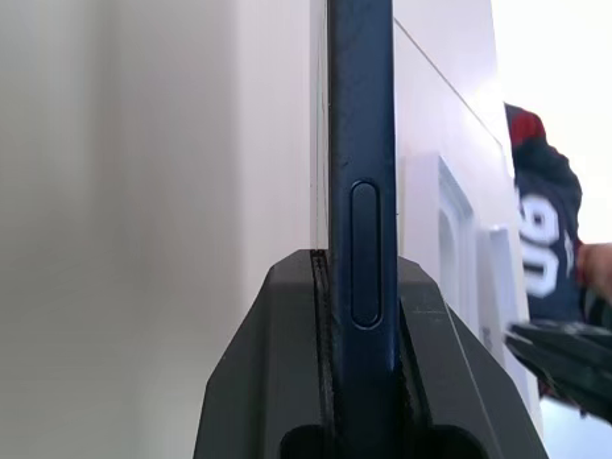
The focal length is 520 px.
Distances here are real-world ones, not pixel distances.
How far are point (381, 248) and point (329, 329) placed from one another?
0.013 m

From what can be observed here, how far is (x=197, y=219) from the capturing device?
159 mm

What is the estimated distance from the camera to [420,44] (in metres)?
0.397

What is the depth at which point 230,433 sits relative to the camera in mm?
59

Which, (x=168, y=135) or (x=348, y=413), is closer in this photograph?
(x=348, y=413)

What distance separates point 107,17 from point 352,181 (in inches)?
4.34

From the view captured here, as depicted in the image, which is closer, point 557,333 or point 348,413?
point 348,413

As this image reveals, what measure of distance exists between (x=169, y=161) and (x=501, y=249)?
381mm

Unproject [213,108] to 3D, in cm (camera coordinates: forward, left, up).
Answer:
(17.4, 3.1, 4.1)

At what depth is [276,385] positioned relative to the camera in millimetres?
62

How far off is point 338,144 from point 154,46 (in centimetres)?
11.2

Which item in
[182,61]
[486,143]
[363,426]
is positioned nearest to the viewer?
[363,426]

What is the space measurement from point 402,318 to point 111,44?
11.4cm

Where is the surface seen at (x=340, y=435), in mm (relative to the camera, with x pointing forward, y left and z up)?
(62, -4, -25)

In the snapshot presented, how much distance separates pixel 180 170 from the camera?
15.6cm

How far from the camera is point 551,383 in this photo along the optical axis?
19.6 cm

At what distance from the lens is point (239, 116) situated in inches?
7.30

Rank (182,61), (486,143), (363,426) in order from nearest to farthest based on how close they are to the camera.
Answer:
(363,426), (182,61), (486,143)

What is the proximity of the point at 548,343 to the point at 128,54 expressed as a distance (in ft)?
0.575

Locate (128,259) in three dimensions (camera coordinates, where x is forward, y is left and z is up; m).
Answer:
(0.134, 0.046, -0.008)

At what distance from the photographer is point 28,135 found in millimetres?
115

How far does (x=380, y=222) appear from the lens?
0.064 m
